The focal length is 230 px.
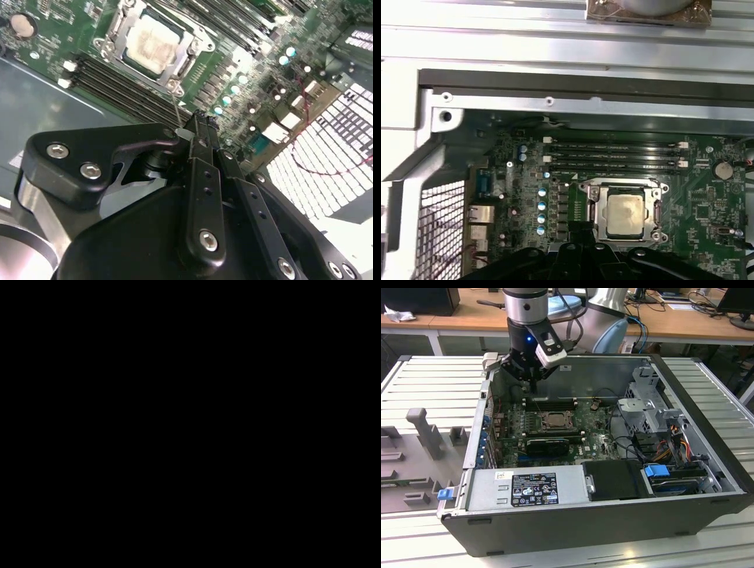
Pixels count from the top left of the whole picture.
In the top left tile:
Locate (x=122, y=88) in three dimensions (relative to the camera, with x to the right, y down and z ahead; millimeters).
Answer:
(-67, -54, 247)

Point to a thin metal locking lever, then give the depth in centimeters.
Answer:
(175, 105), 25.3 centimeters

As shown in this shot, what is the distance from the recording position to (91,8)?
20.9 cm

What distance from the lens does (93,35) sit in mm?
221

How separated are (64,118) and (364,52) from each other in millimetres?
292

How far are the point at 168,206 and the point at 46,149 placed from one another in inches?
1.64

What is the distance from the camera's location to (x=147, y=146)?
9.7cm

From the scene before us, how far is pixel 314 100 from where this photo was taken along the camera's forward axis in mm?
227

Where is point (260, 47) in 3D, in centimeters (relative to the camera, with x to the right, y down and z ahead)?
(6.6, -8.1, 20.4)

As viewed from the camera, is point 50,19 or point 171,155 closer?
point 171,155

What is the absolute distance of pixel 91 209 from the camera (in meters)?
0.070

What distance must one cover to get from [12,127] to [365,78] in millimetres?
376

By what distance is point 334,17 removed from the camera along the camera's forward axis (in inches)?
7.97

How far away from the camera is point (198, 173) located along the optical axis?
0.090 meters

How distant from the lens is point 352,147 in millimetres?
169

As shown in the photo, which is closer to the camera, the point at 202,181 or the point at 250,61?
the point at 202,181

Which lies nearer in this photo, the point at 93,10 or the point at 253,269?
the point at 253,269

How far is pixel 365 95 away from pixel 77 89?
0.883ft
